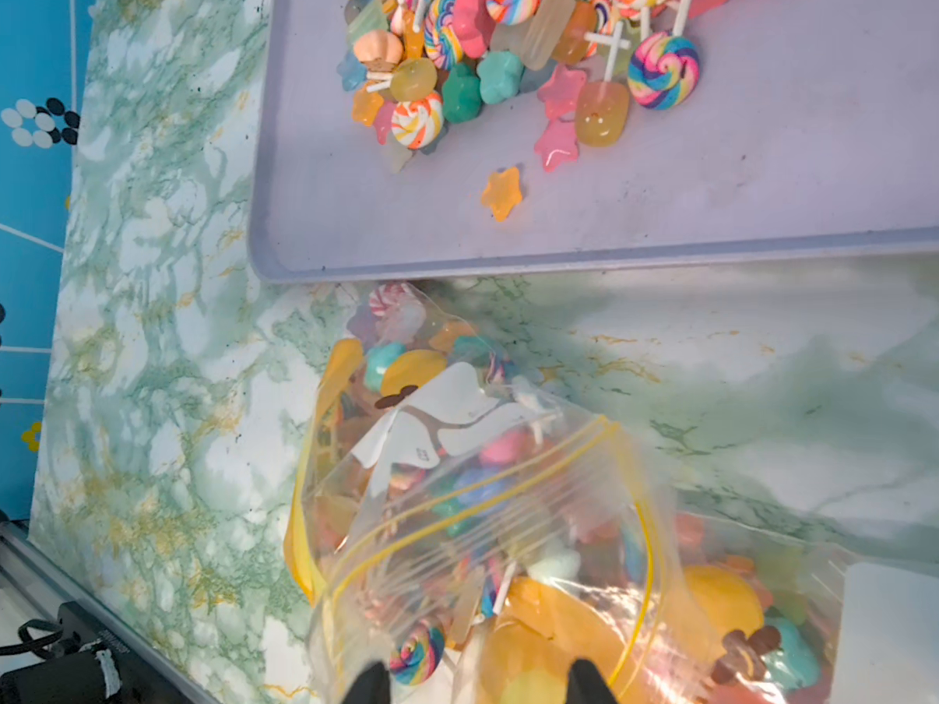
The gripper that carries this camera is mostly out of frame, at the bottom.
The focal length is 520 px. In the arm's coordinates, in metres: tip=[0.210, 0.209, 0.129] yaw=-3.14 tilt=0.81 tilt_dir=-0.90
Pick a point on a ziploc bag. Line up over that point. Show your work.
Ziploc bag: pixel (483, 556)
Going straight down, the gripper lands at: (616, 594)
Gap right in the image ≈ -0.039 m
Gap up in the image ≈ 0.010 m
Image right, in the arm's axes = (cos(yaw), sin(yaw)) = (cos(-3.14), sin(-3.14)) = (-1.000, -0.002)
Image up, in the arm's axes = (-sin(yaw), cos(yaw)) = (0.002, -1.000)
Move = gap right × image right + gap up × image up = -0.039 × (-1.000, -0.002) + 0.010 × (0.002, -1.000) = (0.039, -0.010) m
Target = tip + move = (0.210, 0.209) + (0.039, -0.010) = (0.249, 0.199) m
Length of the move = √(0.039² + (-0.010)²) = 0.040 m
Lined up already (within 0.02 m)? 0.040 ≥ 0.02, so no
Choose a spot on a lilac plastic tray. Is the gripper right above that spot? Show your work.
Lilac plastic tray: pixel (934, 99)
Going straight down, the gripper lands at: (616, 594)
Gap right in the image ≈ 0.094 m
Gap up in the image ≈ 0.143 m
Image right, in the arm's axes = (cos(yaw), sin(yaw)) = (cos(-3.14), sin(-3.14)) = (-1.000, -0.002)
Image up, in the arm's axes = (-sin(yaw), cos(yaw)) = (0.002, -1.000)
Move = gap right × image right + gap up × image up = 0.094 × (-1.000, -0.002) + 0.143 × (0.002, -1.000) = (-0.094, -0.143) m
Target = tip + move = (0.210, 0.209) + (-0.094, -0.143) = (0.116, 0.066) m
Length of the move = √((-0.094)² + (-0.143)²) = 0.171 m
Lined up (within 0.02 m)? 0.171 ≥ 0.02, so no
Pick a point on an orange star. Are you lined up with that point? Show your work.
Orange star: pixel (504, 190)
Going straight down, the gripper lands at: (616, 594)
Gap right in the image ≈ -0.052 m
Gap up in the image ≈ 0.154 m
Image right, in the arm's axes = (cos(yaw), sin(yaw)) = (cos(-3.14), sin(-3.14)) = (-1.000, -0.002)
Image up, in the arm's axes = (-sin(yaw), cos(yaw)) = (0.002, -1.000)
Move = gap right × image right + gap up × image up = -0.052 × (-1.000, -0.002) + 0.154 × (0.002, -1.000) = (0.052, -0.154) m
Target = tip + move = (0.210, 0.209) + (0.052, -0.154) = (0.262, 0.055) m
Length of the move = √(0.052² + (-0.154)²) = 0.163 m
Lined up (within 0.02 m)? 0.163 ≥ 0.02, so no
